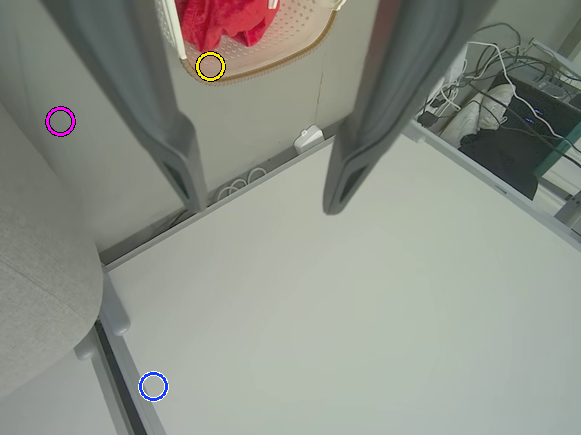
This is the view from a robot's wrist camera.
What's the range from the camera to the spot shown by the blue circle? 54.4 cm
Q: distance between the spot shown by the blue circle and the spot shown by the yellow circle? 59.4 cm
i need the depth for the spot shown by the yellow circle 45.9 cm
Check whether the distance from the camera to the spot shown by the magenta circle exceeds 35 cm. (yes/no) yes
